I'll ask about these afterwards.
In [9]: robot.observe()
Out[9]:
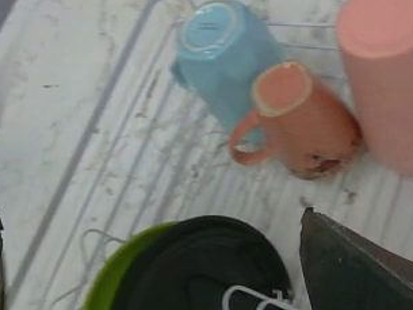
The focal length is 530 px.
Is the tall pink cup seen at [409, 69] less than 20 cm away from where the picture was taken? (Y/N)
N
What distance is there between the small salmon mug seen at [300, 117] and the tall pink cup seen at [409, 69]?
8.1 cm
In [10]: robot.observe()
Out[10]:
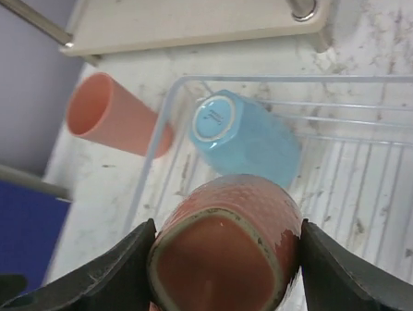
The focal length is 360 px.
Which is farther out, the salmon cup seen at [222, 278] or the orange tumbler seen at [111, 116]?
The orange tumbler
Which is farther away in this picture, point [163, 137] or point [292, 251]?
Point [163, 137]
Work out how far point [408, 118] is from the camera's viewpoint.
35.6 cm
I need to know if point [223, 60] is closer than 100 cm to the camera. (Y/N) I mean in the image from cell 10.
Y
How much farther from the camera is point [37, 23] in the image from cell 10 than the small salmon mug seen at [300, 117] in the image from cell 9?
26.4 cm
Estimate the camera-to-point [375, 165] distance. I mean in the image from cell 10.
36.0 cm
